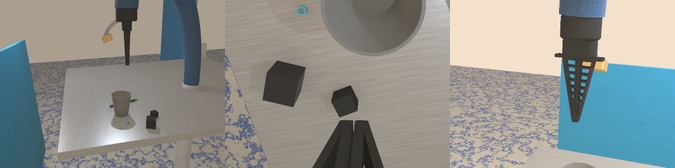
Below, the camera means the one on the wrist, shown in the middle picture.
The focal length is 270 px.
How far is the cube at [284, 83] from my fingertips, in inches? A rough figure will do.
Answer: About 8 in.
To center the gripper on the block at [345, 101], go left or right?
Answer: Should be left.
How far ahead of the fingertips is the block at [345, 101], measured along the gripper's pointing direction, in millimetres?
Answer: Still 185 mm.
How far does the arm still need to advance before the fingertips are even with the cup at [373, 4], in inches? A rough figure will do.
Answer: 8 in from the fingertips.
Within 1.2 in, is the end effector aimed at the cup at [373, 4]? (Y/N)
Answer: Y
